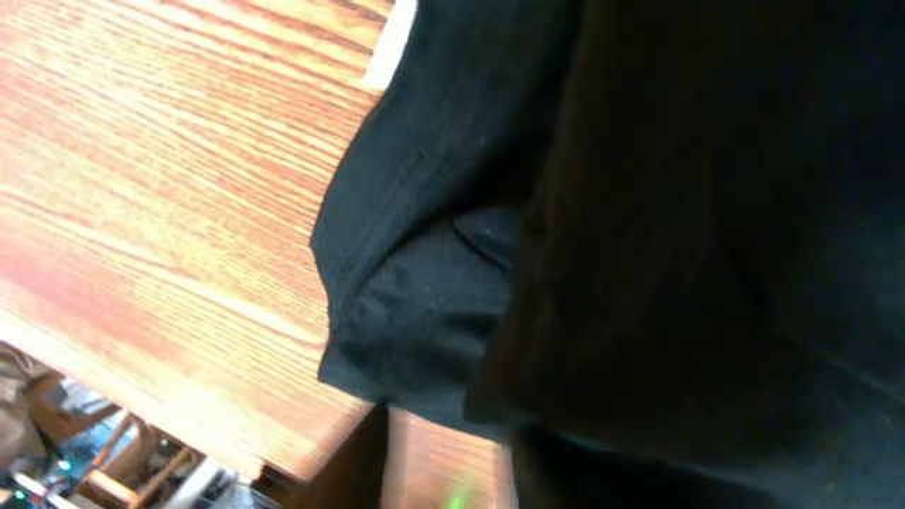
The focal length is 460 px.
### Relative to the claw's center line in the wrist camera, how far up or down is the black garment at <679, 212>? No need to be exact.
Should be 0.03 metres up.

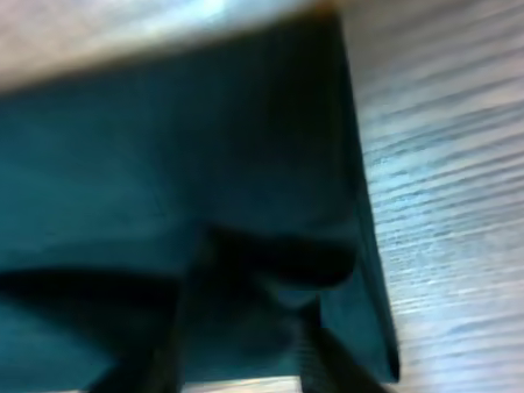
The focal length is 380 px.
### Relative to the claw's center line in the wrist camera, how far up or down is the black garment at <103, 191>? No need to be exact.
Should be 0.02 metres up.

